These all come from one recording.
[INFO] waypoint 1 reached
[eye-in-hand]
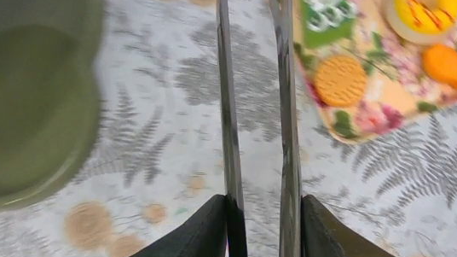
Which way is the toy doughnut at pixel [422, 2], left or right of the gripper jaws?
right
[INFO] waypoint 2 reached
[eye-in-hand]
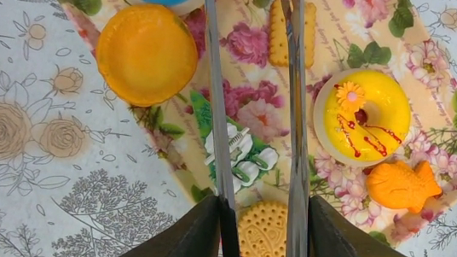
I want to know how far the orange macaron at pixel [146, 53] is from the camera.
~9.2in
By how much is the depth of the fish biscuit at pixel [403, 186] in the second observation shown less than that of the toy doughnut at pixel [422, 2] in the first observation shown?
2.4in
